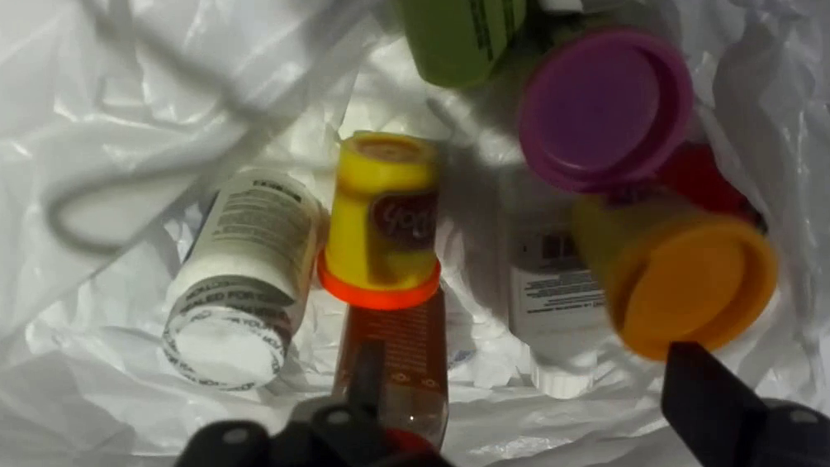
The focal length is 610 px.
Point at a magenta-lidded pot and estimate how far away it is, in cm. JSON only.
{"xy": [603, 107], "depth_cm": 18.5}
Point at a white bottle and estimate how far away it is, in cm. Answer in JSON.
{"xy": [248, 274], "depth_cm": 20.2}
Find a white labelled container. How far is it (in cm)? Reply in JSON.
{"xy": [553, 301], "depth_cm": 25.1}
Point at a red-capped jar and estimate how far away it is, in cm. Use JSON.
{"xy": [396, 348], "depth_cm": 23.9}
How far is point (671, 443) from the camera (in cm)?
26.2
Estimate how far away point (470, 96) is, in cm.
22.8
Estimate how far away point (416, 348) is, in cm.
24.2
